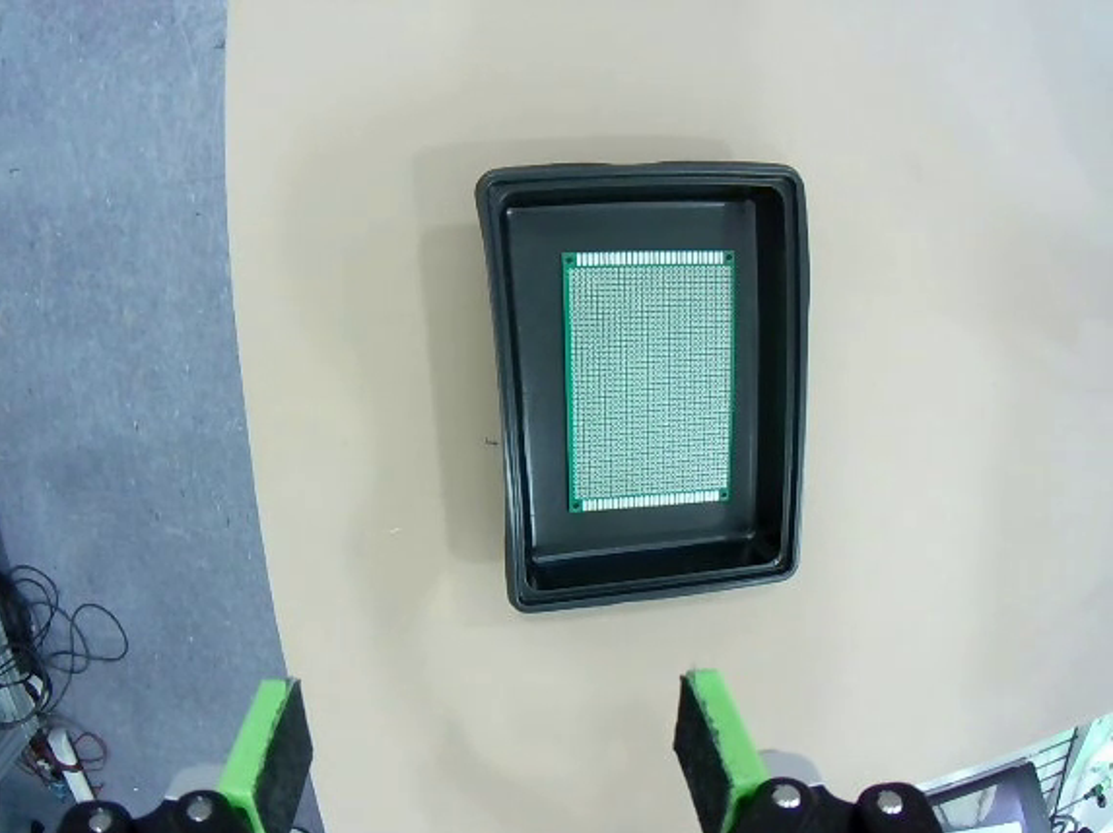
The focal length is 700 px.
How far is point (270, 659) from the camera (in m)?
1.361
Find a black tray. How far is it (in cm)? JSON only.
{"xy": [566, 558], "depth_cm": 33.3}
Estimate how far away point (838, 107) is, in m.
0.275
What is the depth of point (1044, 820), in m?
0.551
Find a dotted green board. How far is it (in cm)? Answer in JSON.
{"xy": [649, 315], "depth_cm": 30.3}
